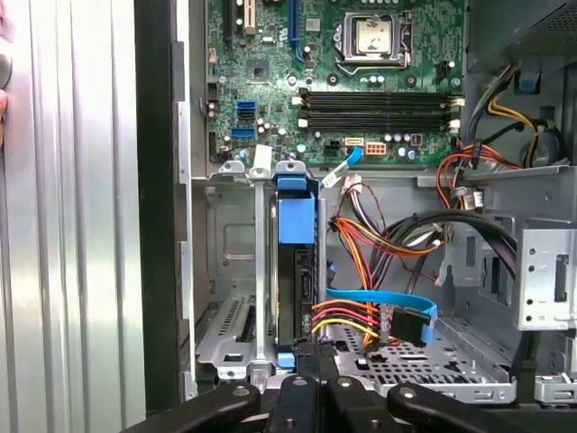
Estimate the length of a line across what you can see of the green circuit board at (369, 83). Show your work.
Real span ≈ 24.2 cm
Edge pixels: (208, 83), (461, 83)
Span in the image = 461 - 208 = 253 px
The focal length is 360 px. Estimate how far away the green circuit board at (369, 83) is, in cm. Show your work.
Depth = focal length * real span / span in the image = 360 * 24.2 / 253 = 34.4 cm
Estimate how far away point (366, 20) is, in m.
0.334
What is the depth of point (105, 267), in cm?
36.6
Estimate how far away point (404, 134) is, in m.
0.339
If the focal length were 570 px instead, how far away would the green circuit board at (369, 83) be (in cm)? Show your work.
Depth = focal length * real span / span in the image = 570 * 24.2 / 253 = 54.5 cm
